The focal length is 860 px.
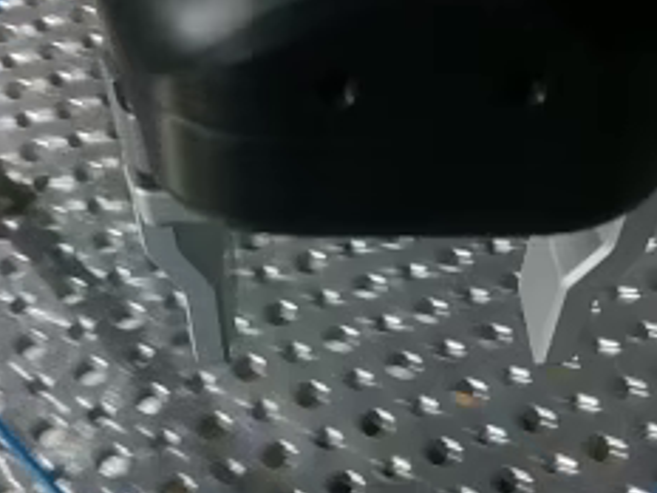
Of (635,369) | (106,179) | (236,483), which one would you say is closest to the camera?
(236,483)

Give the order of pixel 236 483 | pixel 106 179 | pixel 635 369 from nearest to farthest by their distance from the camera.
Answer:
pixel 236 483 < pixel 635 369 < pixel 106 179

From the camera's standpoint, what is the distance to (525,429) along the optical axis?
237 mm

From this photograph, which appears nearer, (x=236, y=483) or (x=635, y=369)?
(x=236, y=483)

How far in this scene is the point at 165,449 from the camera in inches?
9.08

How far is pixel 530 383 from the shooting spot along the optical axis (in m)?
0.244

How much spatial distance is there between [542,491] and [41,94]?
8.13 inches

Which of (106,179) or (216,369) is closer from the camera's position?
(216,369)

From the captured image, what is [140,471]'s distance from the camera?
0.227 metres

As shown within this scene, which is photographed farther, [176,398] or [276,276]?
[276,276]

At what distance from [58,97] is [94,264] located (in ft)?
0.227

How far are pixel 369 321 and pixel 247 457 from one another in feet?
0.177

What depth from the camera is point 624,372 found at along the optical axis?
0.809 ft

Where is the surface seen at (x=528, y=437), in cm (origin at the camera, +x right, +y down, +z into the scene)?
(5.5, 5.3, 23.5)

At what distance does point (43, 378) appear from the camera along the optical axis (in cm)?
24.1

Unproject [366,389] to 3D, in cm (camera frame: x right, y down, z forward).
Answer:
(1.1, 4.0, 24.1)

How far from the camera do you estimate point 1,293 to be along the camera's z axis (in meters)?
0.255

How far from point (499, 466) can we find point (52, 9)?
225 millimetres

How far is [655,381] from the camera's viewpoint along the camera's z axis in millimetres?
245

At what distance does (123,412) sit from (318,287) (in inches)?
2.66

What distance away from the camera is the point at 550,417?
23.8 cm

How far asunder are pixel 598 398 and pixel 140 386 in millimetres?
130

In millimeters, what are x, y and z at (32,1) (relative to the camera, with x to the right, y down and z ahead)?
(-109, -90, 323)
